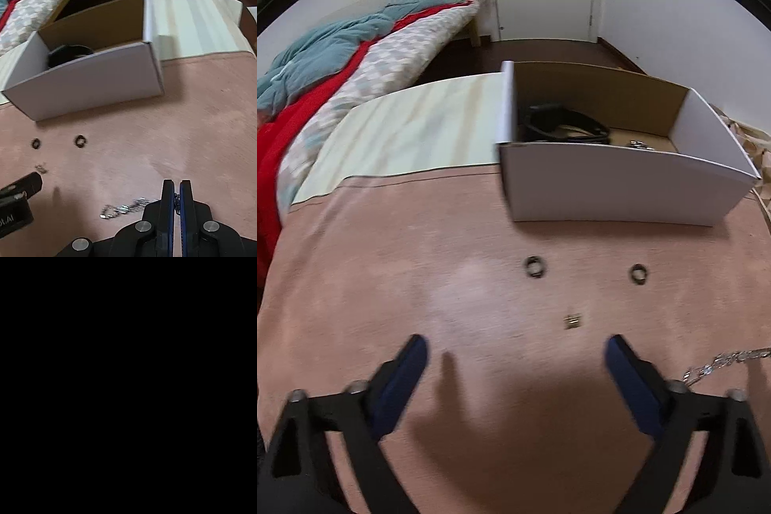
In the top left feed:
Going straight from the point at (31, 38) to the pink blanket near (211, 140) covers 10.9 in.
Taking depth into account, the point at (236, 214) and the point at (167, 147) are 3.4 in apart.
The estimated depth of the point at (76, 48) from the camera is 11.3 in.
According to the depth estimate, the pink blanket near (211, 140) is 6.7 in from the camera.
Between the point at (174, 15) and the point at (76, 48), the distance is 6.5 in.
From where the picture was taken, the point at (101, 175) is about 7.5 in away.
